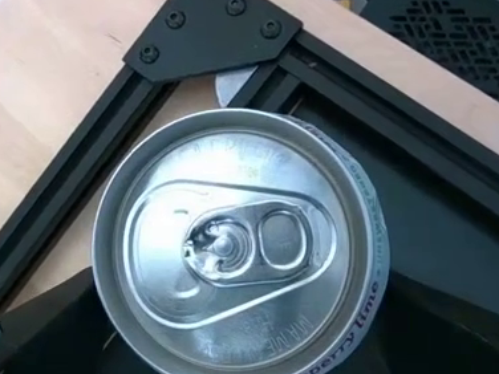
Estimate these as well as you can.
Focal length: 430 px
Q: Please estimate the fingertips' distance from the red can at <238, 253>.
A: 20 millimetres
